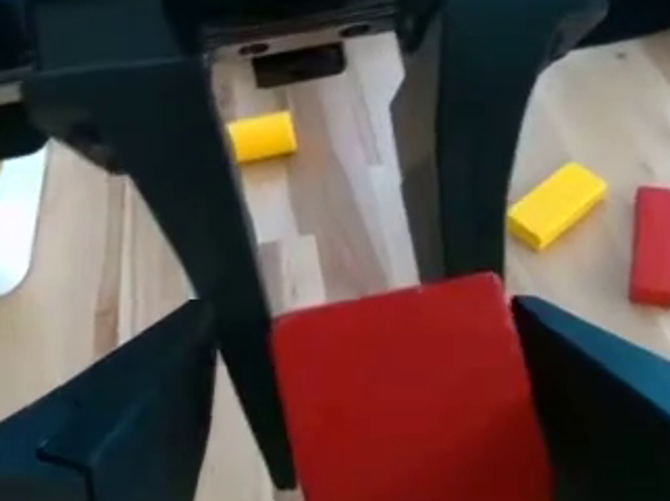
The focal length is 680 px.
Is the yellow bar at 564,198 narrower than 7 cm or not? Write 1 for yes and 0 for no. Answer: 1
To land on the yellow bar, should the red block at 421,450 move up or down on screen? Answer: up
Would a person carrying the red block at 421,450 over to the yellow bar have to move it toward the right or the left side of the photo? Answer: right
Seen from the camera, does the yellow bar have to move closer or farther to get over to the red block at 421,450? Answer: closer
